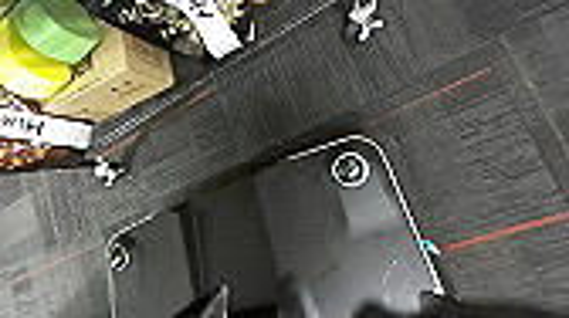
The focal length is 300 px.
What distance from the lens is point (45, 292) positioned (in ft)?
3.965

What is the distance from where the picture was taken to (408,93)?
69.9 cm

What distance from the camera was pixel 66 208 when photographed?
118.0cm

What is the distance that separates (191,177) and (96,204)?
455 mm

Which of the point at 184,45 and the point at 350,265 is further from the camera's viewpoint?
the point at 184,45

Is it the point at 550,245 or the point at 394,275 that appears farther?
the point at 550,245

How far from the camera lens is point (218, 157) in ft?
2.979

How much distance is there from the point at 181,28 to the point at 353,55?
424 millimetres

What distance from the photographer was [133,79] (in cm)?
61.1

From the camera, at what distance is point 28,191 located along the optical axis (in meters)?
1.283

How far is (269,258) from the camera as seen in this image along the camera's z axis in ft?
1.767

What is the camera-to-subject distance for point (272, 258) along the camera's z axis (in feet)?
1.757

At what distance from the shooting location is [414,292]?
0.412 metres

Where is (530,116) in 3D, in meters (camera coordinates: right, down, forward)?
(0.524, -0.093, 0.606)

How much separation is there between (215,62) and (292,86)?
0.804 ft

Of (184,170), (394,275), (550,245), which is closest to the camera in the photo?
(394,275)

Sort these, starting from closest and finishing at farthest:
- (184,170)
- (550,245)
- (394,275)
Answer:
(394,275) → (550,245) → (184,170)

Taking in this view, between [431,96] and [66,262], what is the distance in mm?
1401

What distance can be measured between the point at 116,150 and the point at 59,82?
0.520 m

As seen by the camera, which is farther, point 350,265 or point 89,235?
point 89,235

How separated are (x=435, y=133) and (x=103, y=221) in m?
1.126

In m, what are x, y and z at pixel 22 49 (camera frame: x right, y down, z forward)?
(-0.458, -0.203, 0.529)

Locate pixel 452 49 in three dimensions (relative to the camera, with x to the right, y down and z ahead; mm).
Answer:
(397, -254, 664)
